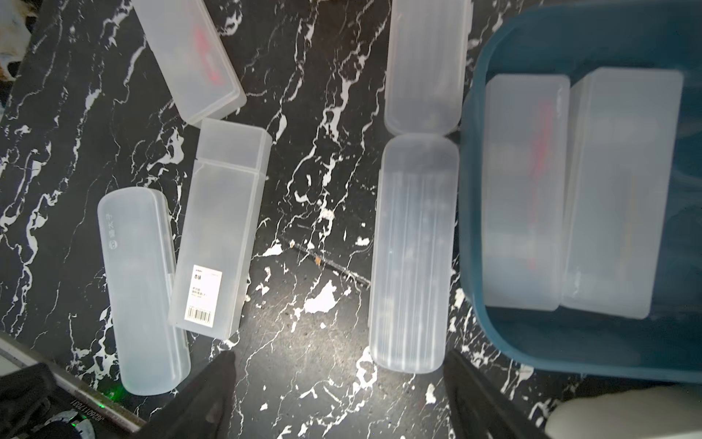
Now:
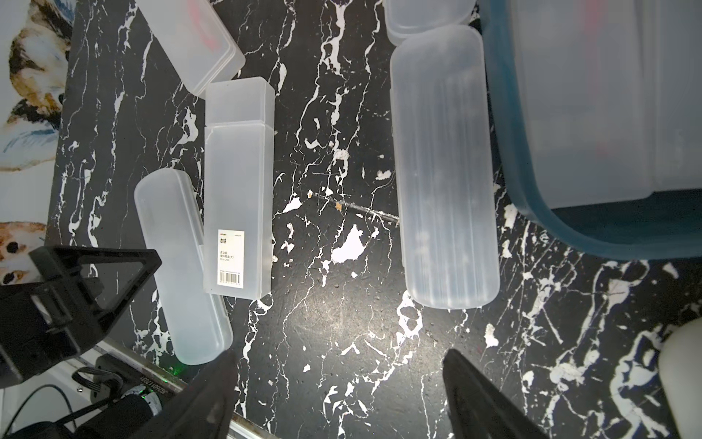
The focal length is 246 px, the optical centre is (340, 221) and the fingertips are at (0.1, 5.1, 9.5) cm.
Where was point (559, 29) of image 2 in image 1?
[514, 164]
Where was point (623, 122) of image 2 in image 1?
[546, 248]
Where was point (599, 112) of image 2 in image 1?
[531, 236]
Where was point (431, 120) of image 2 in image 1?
[410, 205]
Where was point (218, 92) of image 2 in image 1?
[215, 129]
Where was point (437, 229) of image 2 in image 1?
[402, 298]
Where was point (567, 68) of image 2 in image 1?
[516, 195]
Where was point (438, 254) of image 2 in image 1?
[400, 320]
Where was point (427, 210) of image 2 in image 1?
[395, 281]
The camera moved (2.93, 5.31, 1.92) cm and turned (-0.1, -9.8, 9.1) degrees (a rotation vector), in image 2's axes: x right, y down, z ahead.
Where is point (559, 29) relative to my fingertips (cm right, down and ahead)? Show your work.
In image 1: (514, 164)
Lens distortion: small, but non-square pixels can throw off triangulation
Depth by eye: about 18.3 cm
Right of the camera: about 16.3 cm
Down from the camera: about -13.3 cm
From the fingertips = (right, down, depth) - fingertips = (16.3, -13.3, 18.3) - (0.1, 5.1, 9.5) = (16.2, -18.4, 8.8) cm
Is that point where the fingertips would close? no
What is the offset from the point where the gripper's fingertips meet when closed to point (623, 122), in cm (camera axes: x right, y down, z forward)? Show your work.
In image 1: (546, 248)
Lens distortion: small, but non-square pixels can throw off triangulation
Depth by eye: about 17.0 cm
Right of the camera: about 19.7 cm
Down from the camera: about -6.4 cm
From the fingertips = (right, down, depth) - fingertips = (19.7, -6.4, 17.0) - (0.1, 5.1, 9.5) = (19.6, -11.5, 7.5) cm
Is that point where the fingertips would close? no
